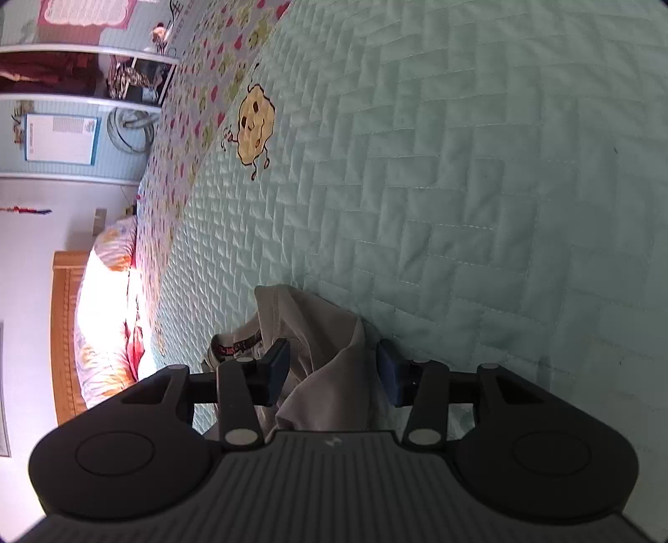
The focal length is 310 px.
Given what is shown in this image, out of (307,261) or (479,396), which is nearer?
(479,396)

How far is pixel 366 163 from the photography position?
17.2cm

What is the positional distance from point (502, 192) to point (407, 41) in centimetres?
11.8

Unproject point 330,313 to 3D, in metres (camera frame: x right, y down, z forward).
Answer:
(-0.004, 0.020, 0.167)

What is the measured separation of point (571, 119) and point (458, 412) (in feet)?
0.432

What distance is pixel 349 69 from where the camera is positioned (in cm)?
18.6

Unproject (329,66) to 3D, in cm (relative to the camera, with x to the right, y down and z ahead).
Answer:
(-0.6, -16.2, 20.1)

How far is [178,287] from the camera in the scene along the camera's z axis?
47.3 cm

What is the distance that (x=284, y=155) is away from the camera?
0.239 meters

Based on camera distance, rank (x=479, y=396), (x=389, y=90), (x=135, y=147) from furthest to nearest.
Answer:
(x=135, y=147) > (x=389, y=90) > (x=479, y=396)

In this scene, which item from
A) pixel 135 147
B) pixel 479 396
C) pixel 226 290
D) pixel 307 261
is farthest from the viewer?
pixel 135 147

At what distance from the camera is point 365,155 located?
0.173 metres

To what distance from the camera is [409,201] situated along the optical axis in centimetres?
15.0

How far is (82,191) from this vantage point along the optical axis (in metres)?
1.466

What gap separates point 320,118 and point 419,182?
0.106 metres

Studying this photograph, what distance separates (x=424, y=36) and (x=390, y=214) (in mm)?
115

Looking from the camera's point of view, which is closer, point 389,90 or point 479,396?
point 479,396

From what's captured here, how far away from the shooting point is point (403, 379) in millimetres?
101

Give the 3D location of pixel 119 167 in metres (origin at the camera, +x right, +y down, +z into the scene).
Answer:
(-1.587, -0.793, 1.758)

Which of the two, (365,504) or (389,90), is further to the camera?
(389,90)

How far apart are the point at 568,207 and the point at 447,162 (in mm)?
61

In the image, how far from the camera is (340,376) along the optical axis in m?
0.137
